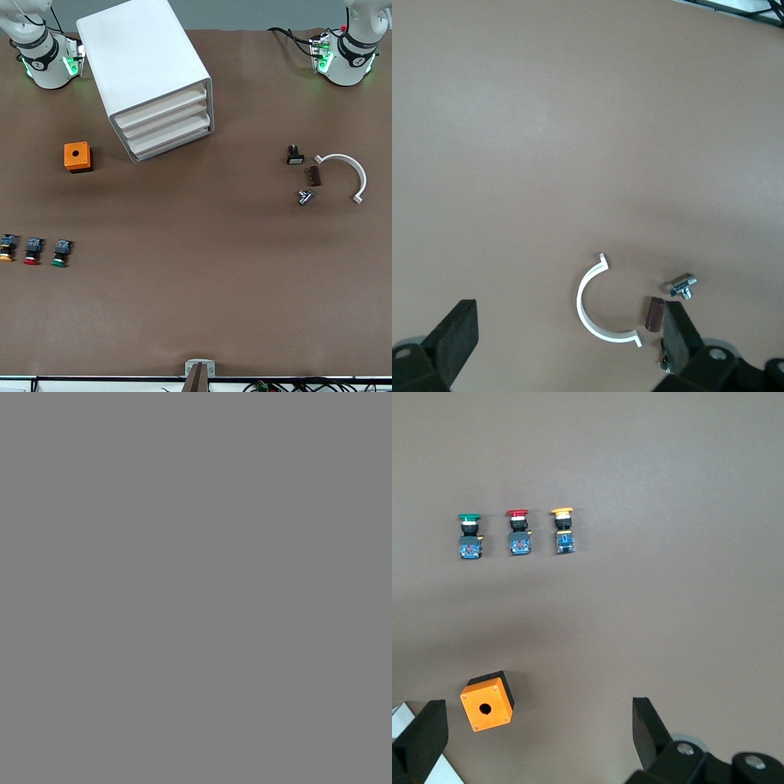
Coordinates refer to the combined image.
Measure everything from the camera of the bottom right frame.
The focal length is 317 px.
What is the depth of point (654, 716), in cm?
12.8
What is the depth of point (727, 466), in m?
0.554
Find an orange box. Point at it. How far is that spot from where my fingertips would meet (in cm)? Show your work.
Where the fingertips would meet: at (539, 704), depth ≈ 16.4 cm
Orange box: at (486, 701), depth ≈ 56.9 cm
Ahead = object depth - fingertip depth = 56.9 - 16.4 = 40.5 cm
Right of the fingertips ≈ -12.3 cm
Down from the fingertips ≈ 14.4 cm
Distance = sqrt(ahead^2 + right^2 + down^2) = sqrt(40.5^2 + (-12.3)^2 + 14.4^2) = 44.7 cm
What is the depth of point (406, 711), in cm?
61.3
